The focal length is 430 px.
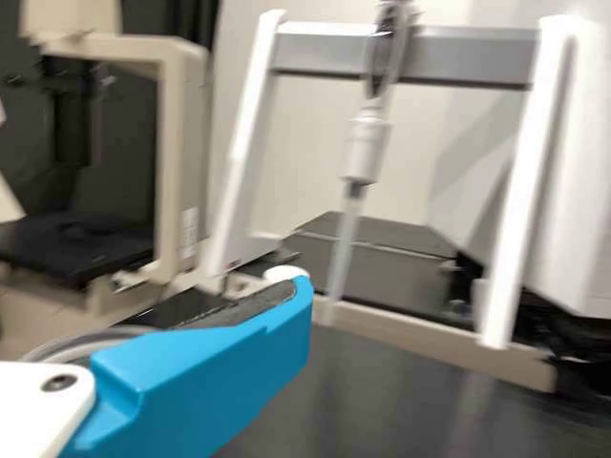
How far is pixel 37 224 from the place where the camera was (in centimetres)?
52.9

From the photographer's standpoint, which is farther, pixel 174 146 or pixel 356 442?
pixel 174 146

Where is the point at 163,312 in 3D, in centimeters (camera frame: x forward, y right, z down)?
(38.2, -12.5, 7.5)

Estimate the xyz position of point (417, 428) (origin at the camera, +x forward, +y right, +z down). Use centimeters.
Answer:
(25.7, 6.7, 11.9)

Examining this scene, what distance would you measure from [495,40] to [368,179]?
157mm

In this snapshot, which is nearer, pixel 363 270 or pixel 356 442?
pixel 356 442

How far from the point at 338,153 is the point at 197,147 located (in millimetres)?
796

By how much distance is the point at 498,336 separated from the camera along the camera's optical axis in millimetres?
353

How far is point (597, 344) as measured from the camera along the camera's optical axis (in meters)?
0.34

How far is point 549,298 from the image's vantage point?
353 millimetres

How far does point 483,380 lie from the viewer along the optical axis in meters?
0.32

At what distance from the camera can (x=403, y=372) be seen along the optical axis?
1.044 ft

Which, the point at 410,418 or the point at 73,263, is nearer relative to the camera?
the point at 410,418

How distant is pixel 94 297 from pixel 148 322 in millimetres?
105

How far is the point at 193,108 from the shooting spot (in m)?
0.42

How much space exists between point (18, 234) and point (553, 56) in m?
0.56

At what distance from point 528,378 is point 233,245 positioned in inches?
12.52

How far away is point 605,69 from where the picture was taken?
318mm

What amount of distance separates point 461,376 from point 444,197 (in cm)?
33.3

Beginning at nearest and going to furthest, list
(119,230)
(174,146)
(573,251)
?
(573,251) → (174,146) → (119,230)

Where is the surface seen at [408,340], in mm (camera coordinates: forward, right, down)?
(431, 103, 112)

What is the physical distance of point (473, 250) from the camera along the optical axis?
0.49m

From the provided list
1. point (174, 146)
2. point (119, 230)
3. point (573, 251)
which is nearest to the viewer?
point (573, 251)
